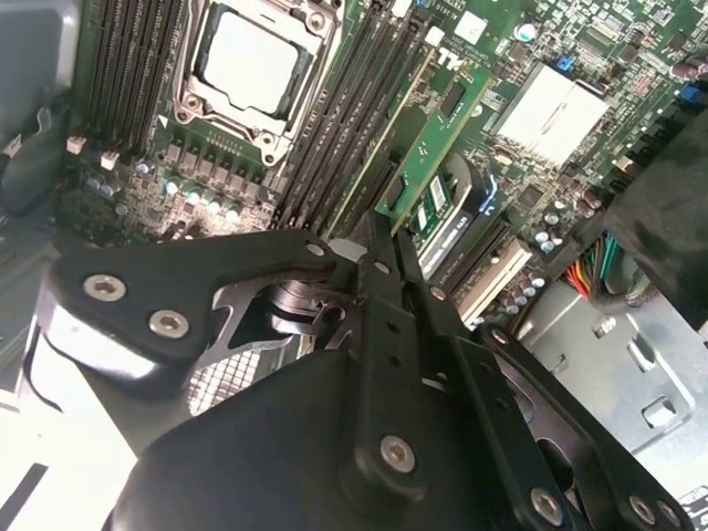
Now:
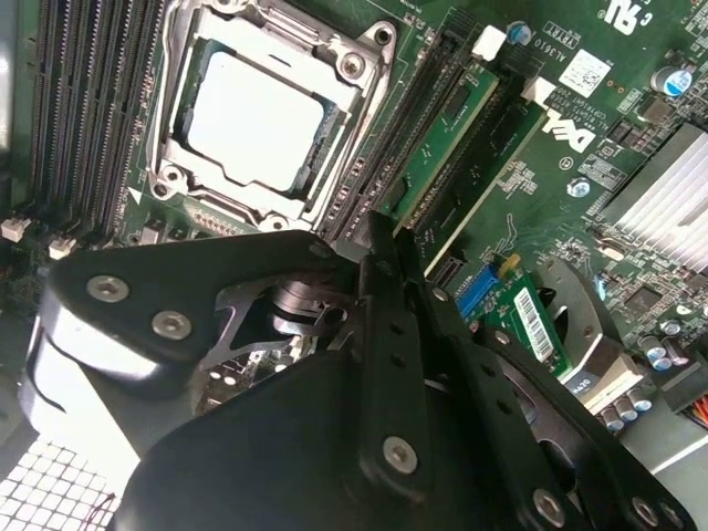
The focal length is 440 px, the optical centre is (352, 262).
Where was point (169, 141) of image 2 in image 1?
[190, 77]
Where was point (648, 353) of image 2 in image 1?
[537, 237]
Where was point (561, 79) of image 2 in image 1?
[455, 31]
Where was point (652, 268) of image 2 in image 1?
[533, 171]
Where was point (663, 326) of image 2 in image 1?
[546, 218]
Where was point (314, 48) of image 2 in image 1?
[291, 9]
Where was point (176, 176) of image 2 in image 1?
[195, 103]
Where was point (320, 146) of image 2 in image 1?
[296, 80]
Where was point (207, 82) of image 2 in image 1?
[218, 34]
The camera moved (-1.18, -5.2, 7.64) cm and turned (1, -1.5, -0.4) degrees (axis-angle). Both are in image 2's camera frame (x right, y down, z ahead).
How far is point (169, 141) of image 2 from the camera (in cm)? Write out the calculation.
Same point in image 1: (190, 77)
Lens distortion: small
Corrected for the turn = (190, 77) rotated by (-1, 1.5, 0.4) degrees = (205, 87)
Shift in y = 87 - 141 = -54 px
Pixels from centre = 87 - 262 = -175 px
Depth = (focal length × move down - pixels from centre × move ahead) / shift = (440 × (-5.2) - (-175) × 7.64) / (-54) = (-2288 - (-1337)) / (-54) = -951 / (-54) = 17.6 cm
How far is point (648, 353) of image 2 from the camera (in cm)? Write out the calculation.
Same point in image 1: (537, 237)
Lens distortion: small
Corrected for the turn = (537, 237) rotated by (-1, 1.5, 0.4) degrees = (551, 246)
Shift in y = 246 - 353 = -107 px
Pixels from centre = 246 - 262 = -16 px
Depth = (focal length × move down - pixels from centre × move ahead) / shift = (440 × (-5.2) - (-16) × 7.64) / (-107) = (-2288 - (-122.24)) / (-107) = -2165.76 / (-107) = 20.2 cm
